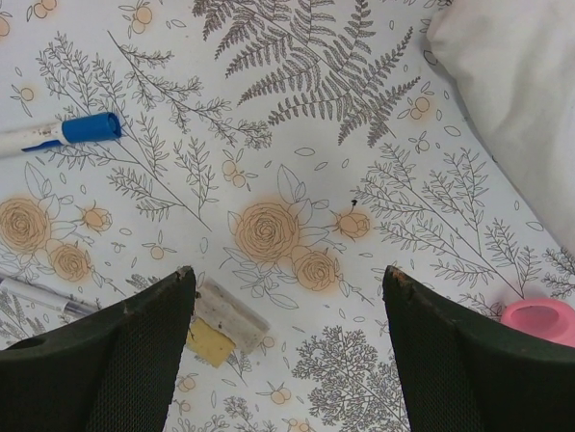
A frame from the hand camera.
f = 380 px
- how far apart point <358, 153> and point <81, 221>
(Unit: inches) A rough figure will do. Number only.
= 8
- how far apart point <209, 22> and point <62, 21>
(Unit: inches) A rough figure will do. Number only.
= 4
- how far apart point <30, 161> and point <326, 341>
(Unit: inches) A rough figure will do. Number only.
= 9
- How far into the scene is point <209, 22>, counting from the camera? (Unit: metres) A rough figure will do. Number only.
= 0.23
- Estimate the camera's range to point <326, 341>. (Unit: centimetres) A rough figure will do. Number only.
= 26
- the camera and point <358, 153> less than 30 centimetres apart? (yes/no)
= Yes
